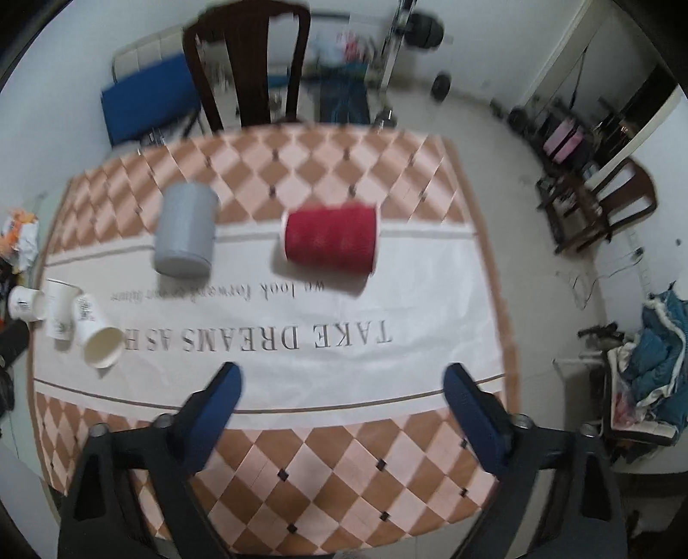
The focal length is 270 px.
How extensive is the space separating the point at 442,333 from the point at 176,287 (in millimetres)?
390

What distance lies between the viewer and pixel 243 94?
0.727 meters

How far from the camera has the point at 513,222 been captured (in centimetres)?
144.3

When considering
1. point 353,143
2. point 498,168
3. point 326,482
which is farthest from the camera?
point 498,168

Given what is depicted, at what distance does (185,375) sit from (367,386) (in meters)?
0.243

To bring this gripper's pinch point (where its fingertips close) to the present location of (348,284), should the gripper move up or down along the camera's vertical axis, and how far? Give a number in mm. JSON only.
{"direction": "up", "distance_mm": 46}

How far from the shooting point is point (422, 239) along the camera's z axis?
401mm

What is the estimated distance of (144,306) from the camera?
313 mm

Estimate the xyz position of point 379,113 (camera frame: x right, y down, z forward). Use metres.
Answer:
(0.254, -1.209, 1.494)

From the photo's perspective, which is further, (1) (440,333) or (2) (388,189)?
(2) (388,189)

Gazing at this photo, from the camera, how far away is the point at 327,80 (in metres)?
1.364

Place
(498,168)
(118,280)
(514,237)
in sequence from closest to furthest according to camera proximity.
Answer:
1. (118,280)
2. (514,237)
3. (498,168)

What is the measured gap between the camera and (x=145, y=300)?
315mm

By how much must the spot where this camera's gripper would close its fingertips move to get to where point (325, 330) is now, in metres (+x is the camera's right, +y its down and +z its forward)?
(-0.023, 0.014, 0.211)

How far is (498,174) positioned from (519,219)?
396mm

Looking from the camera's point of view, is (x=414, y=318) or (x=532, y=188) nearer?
(x=414, y=318)

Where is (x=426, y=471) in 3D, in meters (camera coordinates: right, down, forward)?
(0.119, 0.254, 0.296)

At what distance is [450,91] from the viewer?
6.089 ft

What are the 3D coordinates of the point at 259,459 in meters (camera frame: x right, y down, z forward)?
(-0.106, 0.214, 0.278)

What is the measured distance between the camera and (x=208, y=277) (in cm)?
34.0

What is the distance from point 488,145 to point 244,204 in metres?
2.163

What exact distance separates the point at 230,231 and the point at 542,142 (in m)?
3.003

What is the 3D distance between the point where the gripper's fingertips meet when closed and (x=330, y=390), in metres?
0.209

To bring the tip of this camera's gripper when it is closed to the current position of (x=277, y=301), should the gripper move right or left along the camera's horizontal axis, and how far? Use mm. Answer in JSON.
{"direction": "left", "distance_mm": 86}

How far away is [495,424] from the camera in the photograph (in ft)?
0.218

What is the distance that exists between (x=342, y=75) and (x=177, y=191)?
176.0 cm
